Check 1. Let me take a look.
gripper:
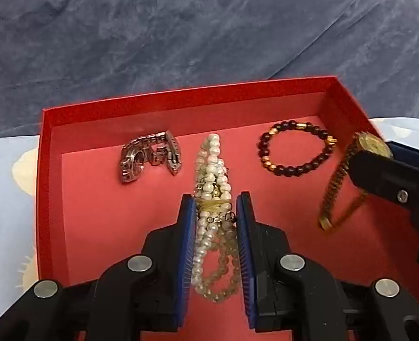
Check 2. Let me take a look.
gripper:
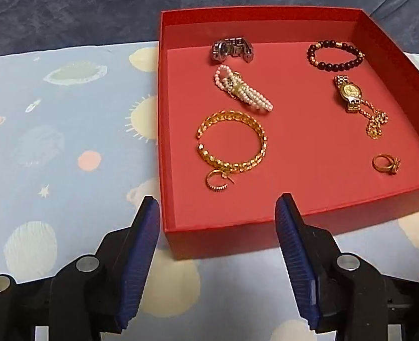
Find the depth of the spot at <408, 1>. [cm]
63.1 centimetres
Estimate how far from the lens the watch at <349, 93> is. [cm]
26.5 centimetres
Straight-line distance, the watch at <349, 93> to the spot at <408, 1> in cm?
67.4 centimetres
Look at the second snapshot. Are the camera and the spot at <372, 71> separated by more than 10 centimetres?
Yes
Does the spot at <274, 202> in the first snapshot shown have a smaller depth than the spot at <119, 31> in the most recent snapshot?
Yes
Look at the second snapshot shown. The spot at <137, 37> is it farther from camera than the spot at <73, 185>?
Yes
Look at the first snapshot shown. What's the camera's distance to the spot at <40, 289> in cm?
6.8 centimetres
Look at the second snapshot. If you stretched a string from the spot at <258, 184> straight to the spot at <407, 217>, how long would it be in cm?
12.4 centimetres
